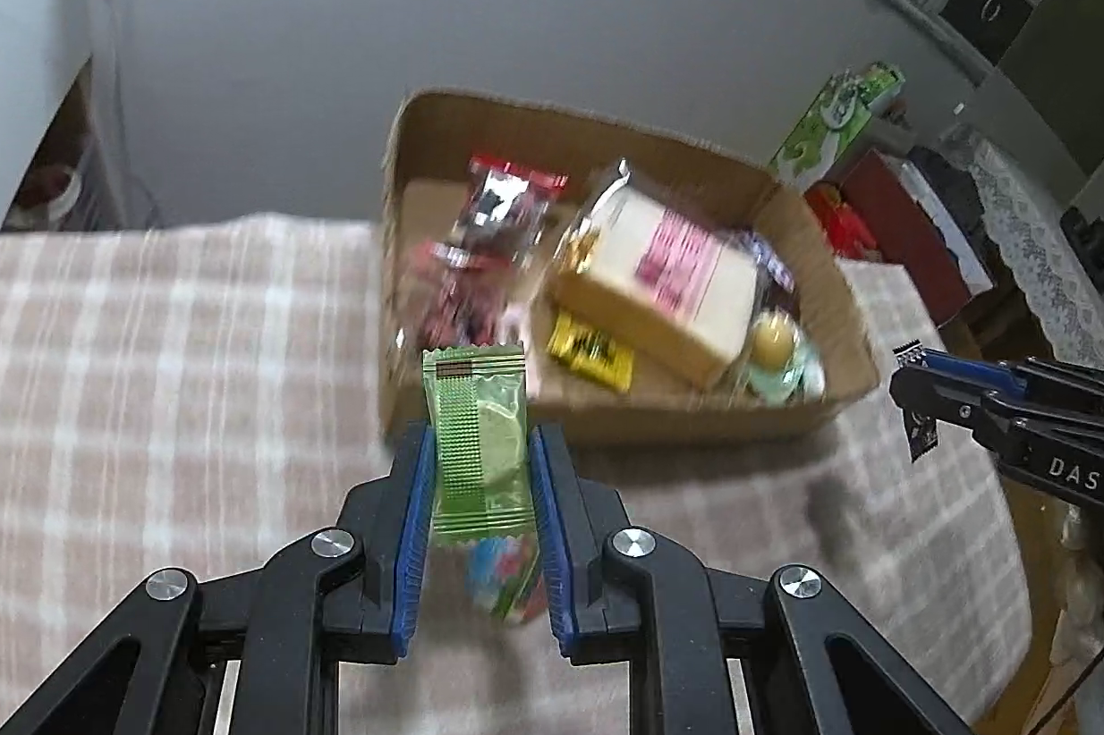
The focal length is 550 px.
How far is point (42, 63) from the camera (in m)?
0.393
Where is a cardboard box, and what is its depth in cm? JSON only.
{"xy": [440, 128], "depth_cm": 28.9}
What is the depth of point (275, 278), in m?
0.258
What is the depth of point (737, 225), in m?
0.361
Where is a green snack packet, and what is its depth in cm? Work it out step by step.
Pixel: (475, 394)
Edges: (472, 347), (483, 537)
Apparent span = sqrt((483 - 472)**2 + (537 - 347)**2) = 190 px
Actual span ~ 4.5 cm
Distance = focal length * actual span / apparent span = 550 * 4.5 / 190 = 13.0 cm
